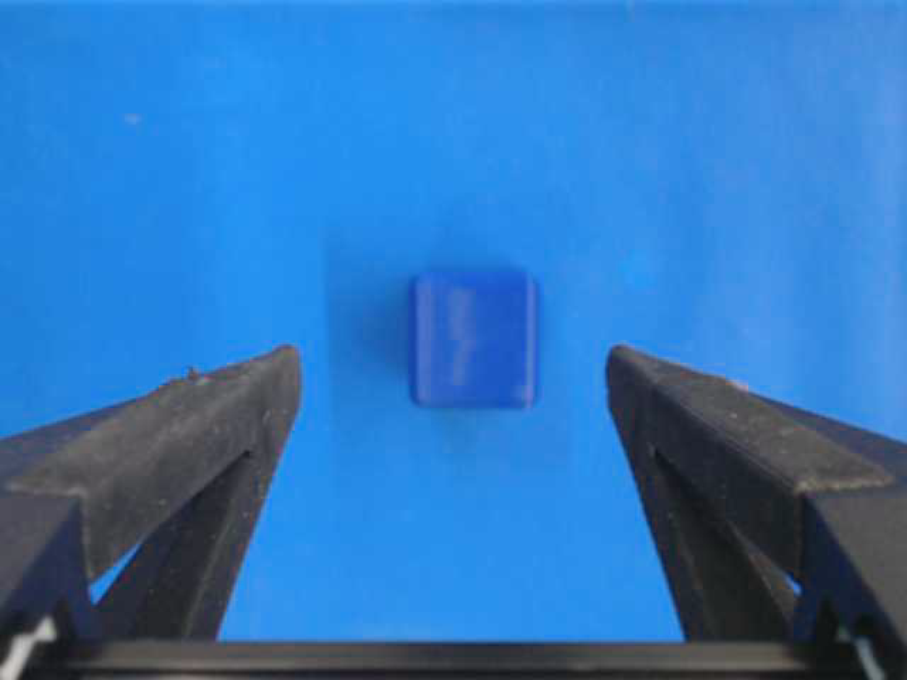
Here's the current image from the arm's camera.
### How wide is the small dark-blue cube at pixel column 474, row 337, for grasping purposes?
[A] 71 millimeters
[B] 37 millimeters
[B] 37 millimeters

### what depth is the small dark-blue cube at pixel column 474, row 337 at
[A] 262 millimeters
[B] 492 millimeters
[A] 262 millimeters

